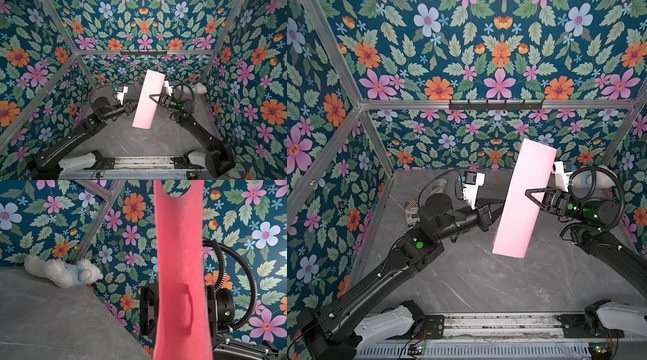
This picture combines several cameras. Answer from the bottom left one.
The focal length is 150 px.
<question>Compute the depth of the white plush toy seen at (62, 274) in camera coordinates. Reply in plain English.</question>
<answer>The scene depth at the white plush toy seen at (62, 274) is 0.579m.</answer>
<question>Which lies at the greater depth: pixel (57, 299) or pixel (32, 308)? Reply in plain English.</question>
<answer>In this photo, of pixel (57, 299) and pixel (32, 308), the more distant one is pixel (57, 299).</answer>
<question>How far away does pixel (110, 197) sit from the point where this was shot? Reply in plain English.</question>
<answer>In camera coordinates, pixel (110, 197) has a depth of 0.753m.</answer>
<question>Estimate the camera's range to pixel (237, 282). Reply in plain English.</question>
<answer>Looking through the camera, pixel (237, 282) is about 0.590m away.</answer>
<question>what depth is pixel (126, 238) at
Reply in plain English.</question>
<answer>Pixel (126, 238) sits 0.776m from the camera.</answer>
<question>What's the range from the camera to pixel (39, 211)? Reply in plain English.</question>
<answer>Measured from the camera, pixel (39, 211) is 0.585m away.</answer>
